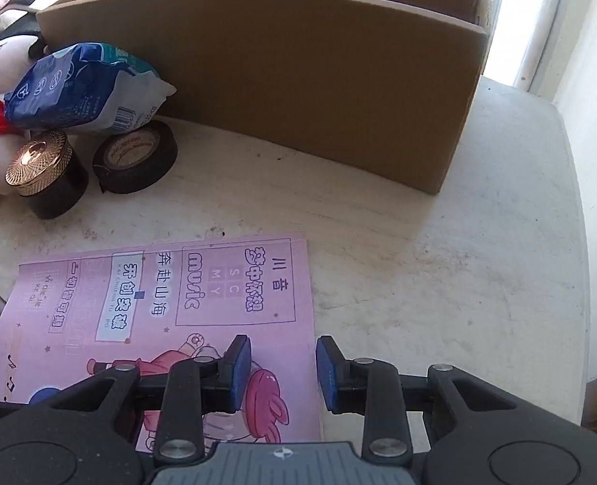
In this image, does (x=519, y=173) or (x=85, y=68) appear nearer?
(x=85, y=68)

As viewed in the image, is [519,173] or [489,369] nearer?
[489,369]

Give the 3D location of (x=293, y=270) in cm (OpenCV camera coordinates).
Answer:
(-0.3, 1.5, 19.0)

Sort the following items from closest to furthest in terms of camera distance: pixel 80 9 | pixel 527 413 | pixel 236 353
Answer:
pixel 527 413 → pixel 236 353 → pixel 80 9

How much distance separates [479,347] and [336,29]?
6.87 inches

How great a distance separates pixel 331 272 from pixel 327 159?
0.085 meters

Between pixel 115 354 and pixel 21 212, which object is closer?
pixel 115 354

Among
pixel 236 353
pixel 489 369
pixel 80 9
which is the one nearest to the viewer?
pixel 236 353

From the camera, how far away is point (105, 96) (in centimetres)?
18.9

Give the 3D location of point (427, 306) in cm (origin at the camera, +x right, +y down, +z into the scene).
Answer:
(6.8, 3.3, 17.7)

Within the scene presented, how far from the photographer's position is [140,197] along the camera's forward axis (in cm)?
22.5

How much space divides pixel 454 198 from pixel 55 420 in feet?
0.756

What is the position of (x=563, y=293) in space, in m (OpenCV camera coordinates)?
(0.164, 0.029, 0.175)

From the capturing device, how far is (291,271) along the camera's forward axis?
0.190m

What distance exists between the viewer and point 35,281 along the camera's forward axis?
0.189 m

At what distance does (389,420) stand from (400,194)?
0.172m

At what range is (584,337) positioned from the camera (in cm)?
15.9

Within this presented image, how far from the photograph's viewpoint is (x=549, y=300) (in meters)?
0.174

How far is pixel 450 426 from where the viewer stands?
6.5 cm

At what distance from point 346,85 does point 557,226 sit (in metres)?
0.171

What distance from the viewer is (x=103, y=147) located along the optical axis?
23.4 centimetres

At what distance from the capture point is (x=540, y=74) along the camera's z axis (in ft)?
2.311

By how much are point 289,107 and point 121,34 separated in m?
0.138
